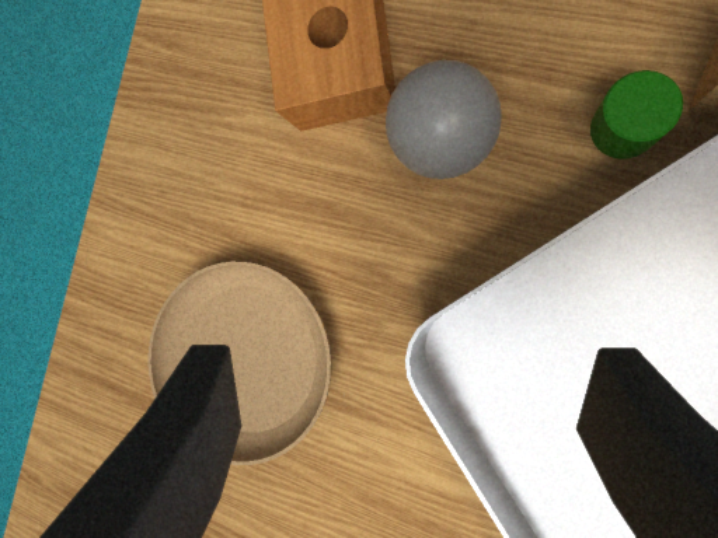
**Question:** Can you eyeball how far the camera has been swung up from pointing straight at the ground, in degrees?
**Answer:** 15 degrees

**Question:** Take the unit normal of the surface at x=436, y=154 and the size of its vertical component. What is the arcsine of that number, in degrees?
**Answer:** 40 degrees

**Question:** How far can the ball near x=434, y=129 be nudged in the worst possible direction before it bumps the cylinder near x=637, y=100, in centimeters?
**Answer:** 4.2 centimeters

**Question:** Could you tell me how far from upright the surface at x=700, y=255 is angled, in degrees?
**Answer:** 90 degrees

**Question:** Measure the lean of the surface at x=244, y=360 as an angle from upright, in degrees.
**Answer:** 90 degrees

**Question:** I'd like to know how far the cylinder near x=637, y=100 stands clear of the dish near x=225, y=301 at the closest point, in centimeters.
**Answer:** 15.8 centimeters

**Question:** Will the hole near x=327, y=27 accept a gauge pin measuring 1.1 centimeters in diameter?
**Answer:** yes

